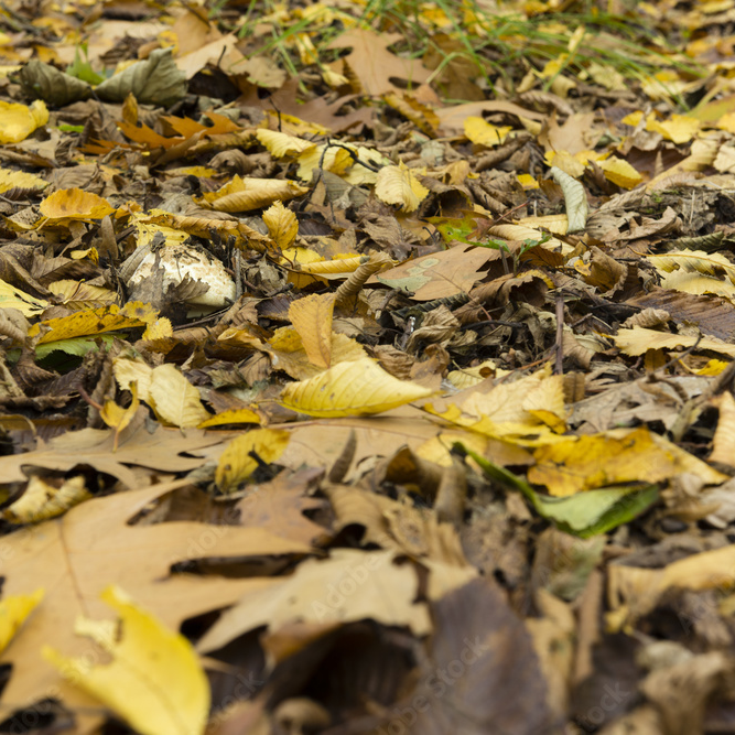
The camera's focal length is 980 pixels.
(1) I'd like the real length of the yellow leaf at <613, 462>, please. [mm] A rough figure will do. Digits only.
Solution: 78
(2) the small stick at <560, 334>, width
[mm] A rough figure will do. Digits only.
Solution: 3
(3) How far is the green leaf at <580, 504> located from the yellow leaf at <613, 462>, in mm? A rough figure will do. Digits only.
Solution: 24
